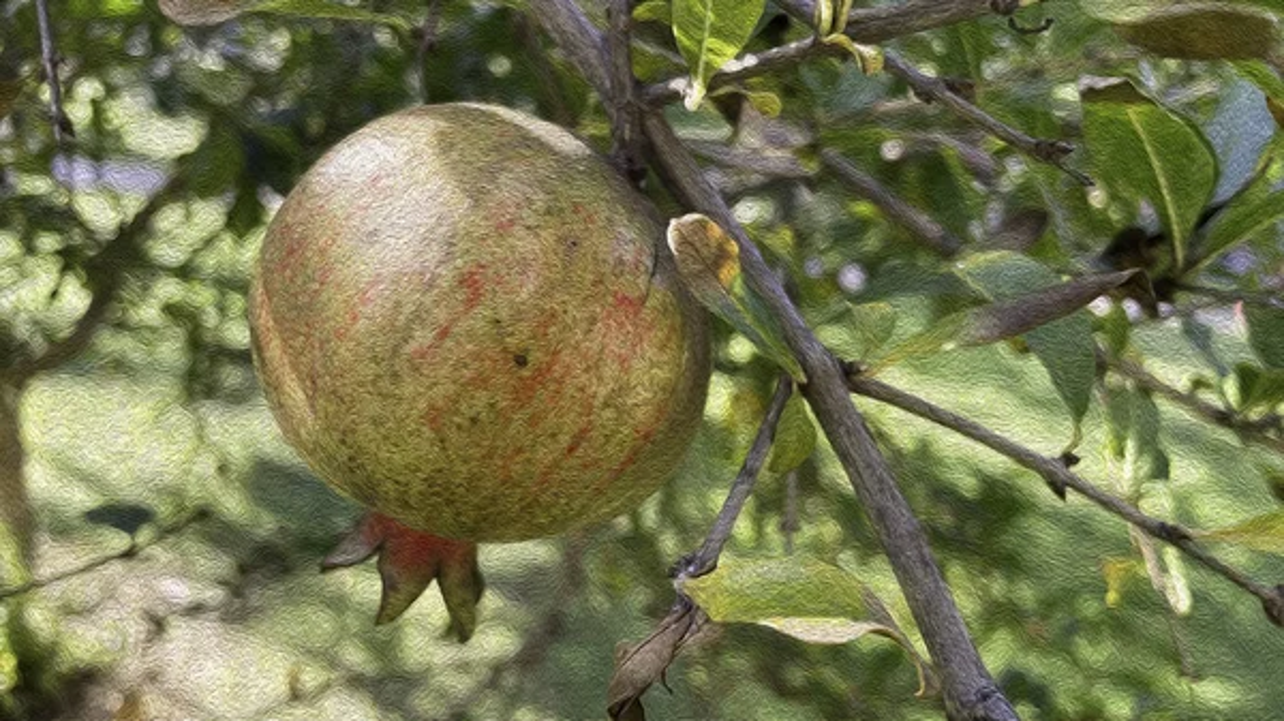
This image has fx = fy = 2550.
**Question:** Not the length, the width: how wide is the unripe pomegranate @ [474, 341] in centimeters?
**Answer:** about 7.7cm

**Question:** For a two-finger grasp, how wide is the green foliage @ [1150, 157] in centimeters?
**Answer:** about 2.2cm

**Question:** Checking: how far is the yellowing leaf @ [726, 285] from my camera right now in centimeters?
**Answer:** about 41.7cm

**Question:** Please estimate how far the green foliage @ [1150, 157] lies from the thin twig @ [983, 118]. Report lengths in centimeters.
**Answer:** about 7.8cm

